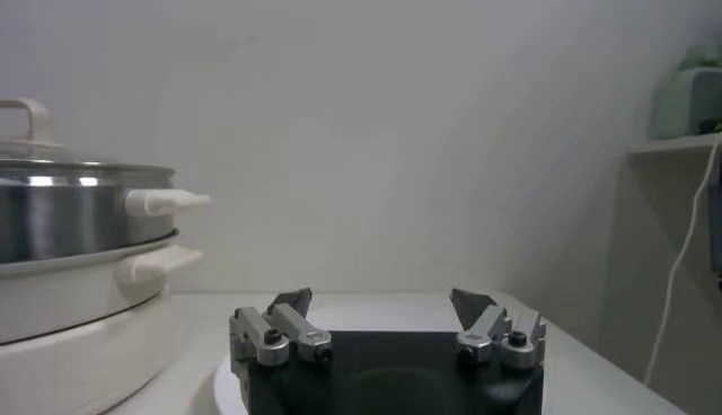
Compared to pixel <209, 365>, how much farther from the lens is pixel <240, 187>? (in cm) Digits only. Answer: 26
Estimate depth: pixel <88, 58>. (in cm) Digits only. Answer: 64
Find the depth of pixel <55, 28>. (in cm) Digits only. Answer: 63
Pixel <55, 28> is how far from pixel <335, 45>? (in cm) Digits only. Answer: 48
